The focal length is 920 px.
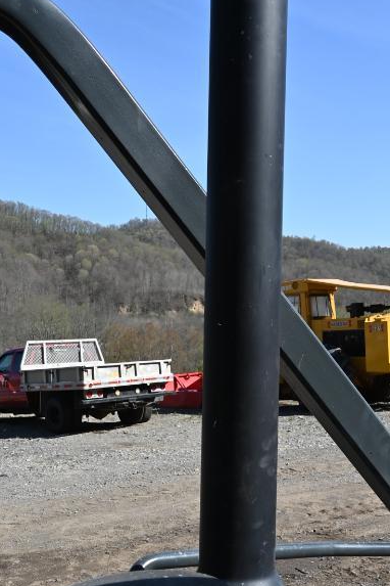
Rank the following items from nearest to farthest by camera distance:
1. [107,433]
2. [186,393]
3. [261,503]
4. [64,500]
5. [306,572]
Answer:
[261,503] → [306,572] → [64,500] → [107,433] → [186,393]

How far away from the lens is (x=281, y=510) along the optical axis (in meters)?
8.76

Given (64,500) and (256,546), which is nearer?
(256,546)

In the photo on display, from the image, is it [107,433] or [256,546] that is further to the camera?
[107,433]

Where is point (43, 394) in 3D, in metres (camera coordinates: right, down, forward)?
(-2.74, 1.83, 16.69)

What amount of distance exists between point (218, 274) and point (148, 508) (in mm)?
8128

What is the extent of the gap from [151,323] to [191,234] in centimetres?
3483

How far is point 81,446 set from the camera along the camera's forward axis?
14391 millimetres

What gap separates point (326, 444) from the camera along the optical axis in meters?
13.4

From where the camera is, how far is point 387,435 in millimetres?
2012

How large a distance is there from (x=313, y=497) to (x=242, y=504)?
8.34m

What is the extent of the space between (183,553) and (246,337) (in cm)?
91

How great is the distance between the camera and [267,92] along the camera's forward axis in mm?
1471

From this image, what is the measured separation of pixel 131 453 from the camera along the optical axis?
13357mm

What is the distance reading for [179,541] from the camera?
25.5ft

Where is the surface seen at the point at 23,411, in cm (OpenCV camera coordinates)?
(-329, 228, 1775)

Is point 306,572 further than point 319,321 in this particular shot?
No

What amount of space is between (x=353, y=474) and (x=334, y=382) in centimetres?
926

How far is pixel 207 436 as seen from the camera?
4.86 ft

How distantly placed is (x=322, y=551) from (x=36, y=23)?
1.36m

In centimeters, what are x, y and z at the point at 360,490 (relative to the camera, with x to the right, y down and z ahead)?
(180, 213, 987)

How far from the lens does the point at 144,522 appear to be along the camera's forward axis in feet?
28.3

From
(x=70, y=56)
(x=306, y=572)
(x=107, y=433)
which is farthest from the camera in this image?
(x=107, y=433)
